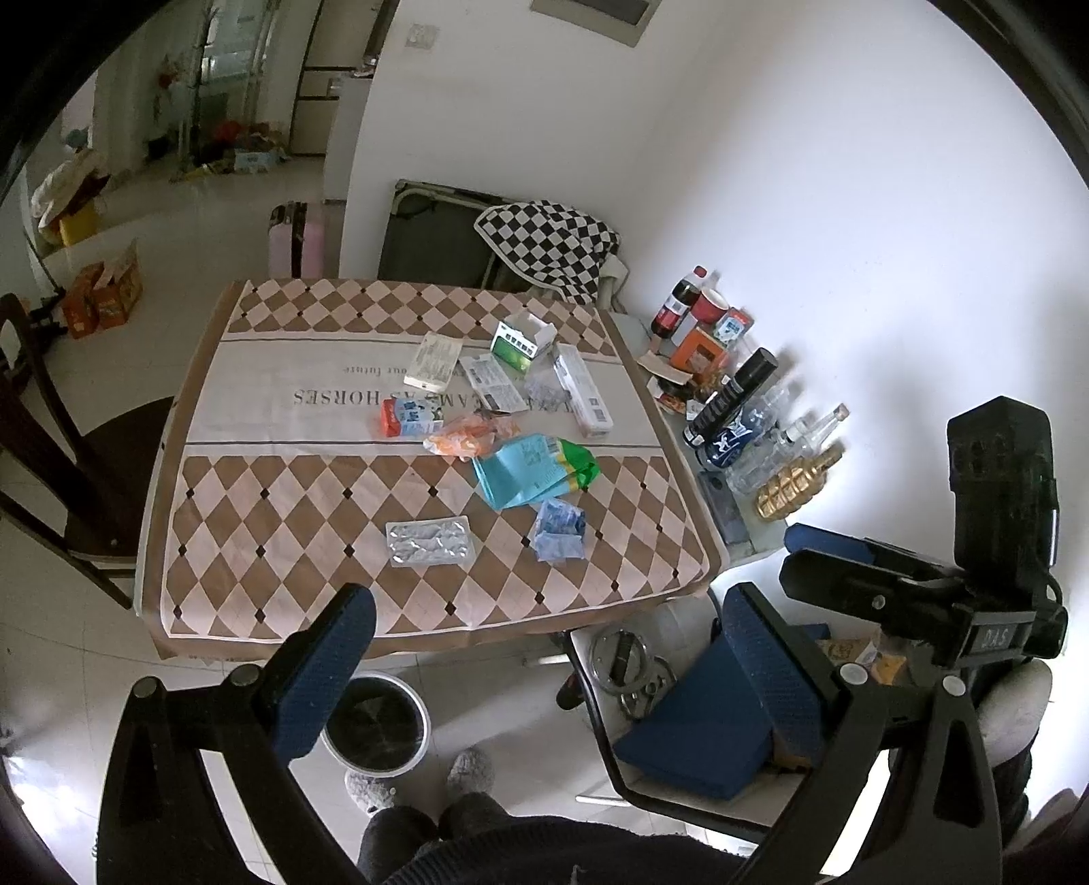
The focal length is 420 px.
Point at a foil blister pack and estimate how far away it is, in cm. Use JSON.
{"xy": [428, 543], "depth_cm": 49.9}
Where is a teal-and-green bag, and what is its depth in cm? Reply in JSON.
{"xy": [538, 469], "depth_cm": 62.0}
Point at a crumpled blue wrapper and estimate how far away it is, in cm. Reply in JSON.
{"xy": [559, 529], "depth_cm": 58.1}
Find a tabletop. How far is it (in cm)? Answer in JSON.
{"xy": [285, 489], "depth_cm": 45.5}
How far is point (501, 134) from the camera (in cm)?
106.8
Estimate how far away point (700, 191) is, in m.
1.038
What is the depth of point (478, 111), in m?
0.971
